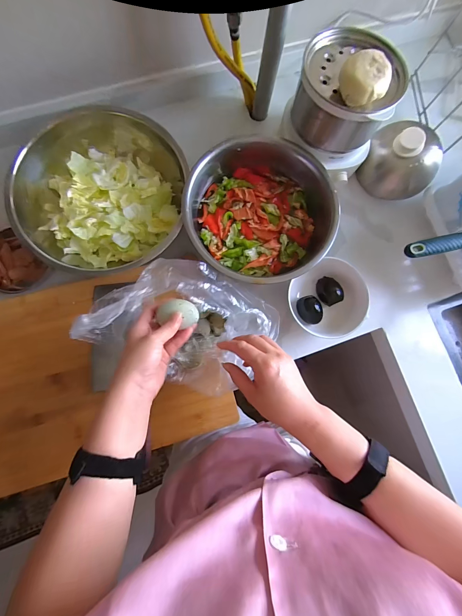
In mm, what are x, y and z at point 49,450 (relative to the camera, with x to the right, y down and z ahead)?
(-304, 238, 462)

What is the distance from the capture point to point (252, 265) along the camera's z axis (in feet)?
1.679

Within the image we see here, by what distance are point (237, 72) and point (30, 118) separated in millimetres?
393

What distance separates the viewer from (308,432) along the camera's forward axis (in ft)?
1.055

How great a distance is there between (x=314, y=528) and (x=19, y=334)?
20.28 inches

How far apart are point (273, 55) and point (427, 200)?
39.1 cm

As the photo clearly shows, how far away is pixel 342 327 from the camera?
0.487 metres

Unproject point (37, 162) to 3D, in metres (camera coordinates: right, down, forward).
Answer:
(-0.344, -0.258, 0.491)

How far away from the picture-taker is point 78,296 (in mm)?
501

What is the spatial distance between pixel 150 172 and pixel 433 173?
1.788 ft

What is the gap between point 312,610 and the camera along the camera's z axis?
0.177 metres

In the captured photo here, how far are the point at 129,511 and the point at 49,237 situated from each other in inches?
18.49

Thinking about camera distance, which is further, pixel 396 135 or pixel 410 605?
pixel 396 135

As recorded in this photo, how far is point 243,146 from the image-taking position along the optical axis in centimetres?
48.5

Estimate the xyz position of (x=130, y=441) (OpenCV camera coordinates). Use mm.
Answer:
(-113, 151, 311)

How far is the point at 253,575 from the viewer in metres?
0.197

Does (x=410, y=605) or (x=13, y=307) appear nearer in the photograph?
(x=410, y=605)

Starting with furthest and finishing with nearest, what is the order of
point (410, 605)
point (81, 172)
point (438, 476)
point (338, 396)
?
point (338, 396) > point (438, 476) > point (81, 172) > point (410, 605)

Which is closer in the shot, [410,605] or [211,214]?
[410,605]

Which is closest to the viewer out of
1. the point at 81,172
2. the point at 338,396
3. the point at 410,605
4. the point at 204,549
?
the point at 410,605

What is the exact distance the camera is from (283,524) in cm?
25.4

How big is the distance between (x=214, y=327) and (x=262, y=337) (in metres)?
0.141

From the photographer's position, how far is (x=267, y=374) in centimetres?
33.4
